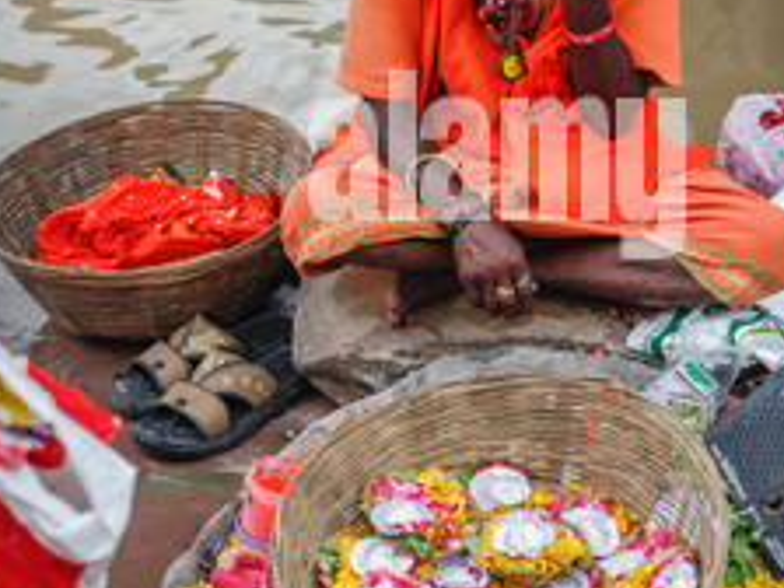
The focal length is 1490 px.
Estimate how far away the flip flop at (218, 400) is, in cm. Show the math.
Edges: (138, 448), (294, 369)
Real span ≈ 35.7 cm
Span in pixels = √((294 - 138)² + (448 - 369)²) = 175 px
Distance from the camera = focal length × real span / span in pixels = 1490 × 35.7 / 175 = 304.0 cm
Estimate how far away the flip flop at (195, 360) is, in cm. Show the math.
Edges: (114, 379), (290, 344)
Real span ≈ 37.8 cm
Span in pixels = √((290 - 114)² + (379 - 344)²) = 179 px
Distance from the camera = focal length × real span / span in pixels = 1490 × 37.8 / 179 = 314.6 cm
